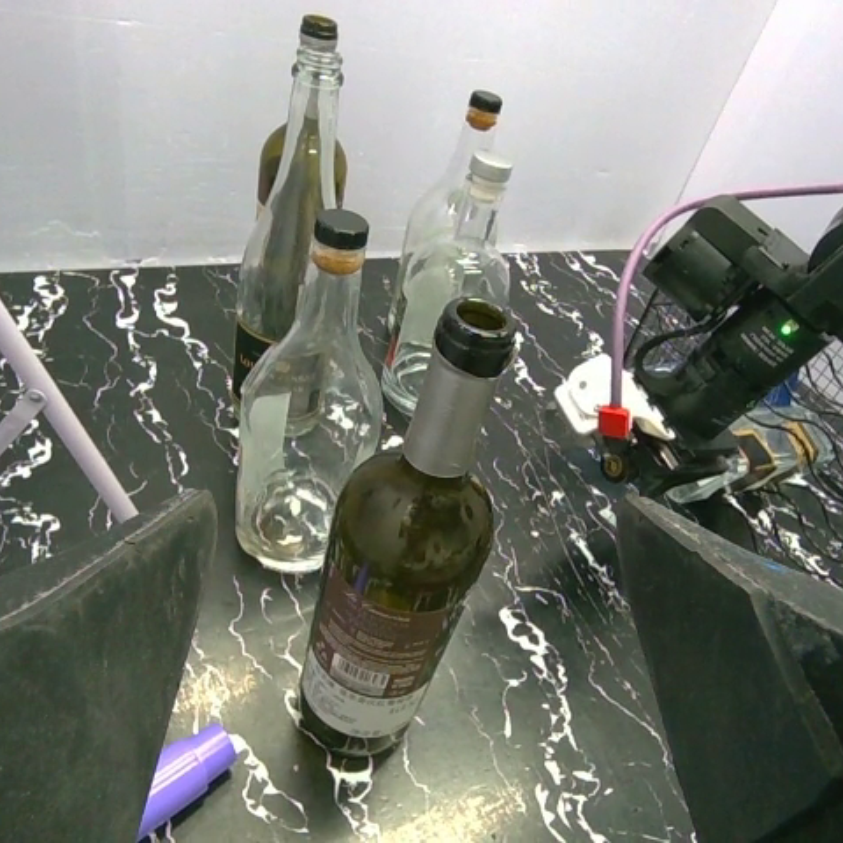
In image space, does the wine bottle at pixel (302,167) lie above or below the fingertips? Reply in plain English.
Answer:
The wine bottle at pixel (302,167) appears above the fingertips in the picture.
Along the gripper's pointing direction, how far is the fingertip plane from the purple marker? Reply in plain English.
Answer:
The axial distance from the jaws to the purple marker is 1.5 centimeters.
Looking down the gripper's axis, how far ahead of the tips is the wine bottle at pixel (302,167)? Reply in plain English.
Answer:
Along the gripper's pointing direction, the wine bottle at pixel (302,167) lies ahead of the fingertips by 34.7 centimeters.
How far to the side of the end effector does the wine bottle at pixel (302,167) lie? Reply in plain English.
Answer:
Measured sideways from the fingers, the position of the wine bottle at pixel (302,167) is 8.1 centimeters to the left.
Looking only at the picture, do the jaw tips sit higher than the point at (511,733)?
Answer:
Yes.
